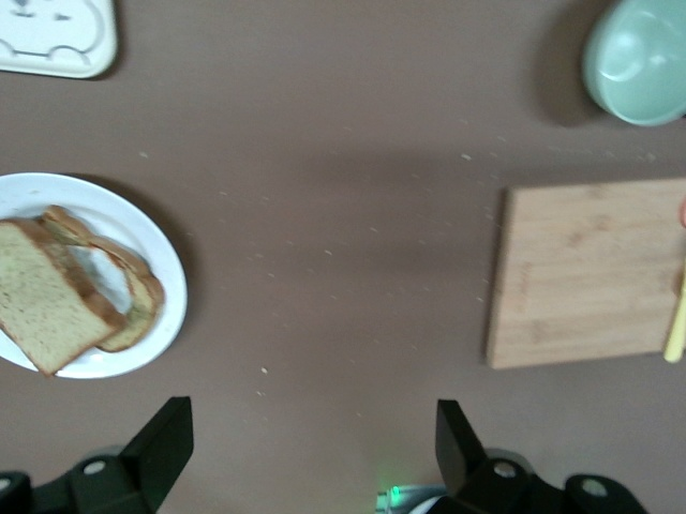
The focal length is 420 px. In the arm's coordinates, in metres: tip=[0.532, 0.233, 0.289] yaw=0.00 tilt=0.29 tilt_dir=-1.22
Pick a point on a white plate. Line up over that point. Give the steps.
White plate: pixel (27, 193)
Where the gripper would land: (303, 210)
Offset right in the image ≈ -0.249 m
Offset up in the image ≈ 0.035 m
Image right, in the arm's axes = (cos(yaw), sin(yaw)) = (cos(0.00), sin(0.00)) = (1.000, 0.000)
Image up, in the arm's axes = (-sin(yaw), cos(yaw)) = (0.000, 1.000)
Move = offset right × image right + offset up × image up = -0.249 × (1.000, 0.000) + 0.035 × (0.000, 1.000) = (-0.249, 0.035) m
New position = tip + move = (0.532, 0.233) + (-0.249, 0.035) = (0.283, 0.268) m
Distance to move = √((-0.249)² + 0.035²) = 0.251 m
Already lined up (within 0.02 m)? 0.251 ≥ 0.02, so no
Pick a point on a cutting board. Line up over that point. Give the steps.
Cutting board: pixel (592, 256)
Where the gripper would land: (303, 210)
Offset right in the image ≈ 0.332 m
Offset up in the image ≈ -0.066 m
Image right, in the arm's axes = (cos(yaw), sin(yaw)) = (cos(0.00), sin(0.00)) = (1.000, 0.000)
Image up, in the arm's axes = (-sin(yaw), cos(yaw)) = (0.000, 1.000)
Move = offset right × image right + offset up × image up = 0.332 × (1.000, 0.000) + (-0.066) × (0.000, 1.000) = (0.332, -0.066) m
New position = tip + move = (0.532, 0.233) + (0.332, -0.066) = (0.864, 0.167) m
Distance to move = √(0.332² + (-0.066)²) = 0.338 m
Already lined up (within 0.02 m)? 0.338 ≥ 0.02, so no
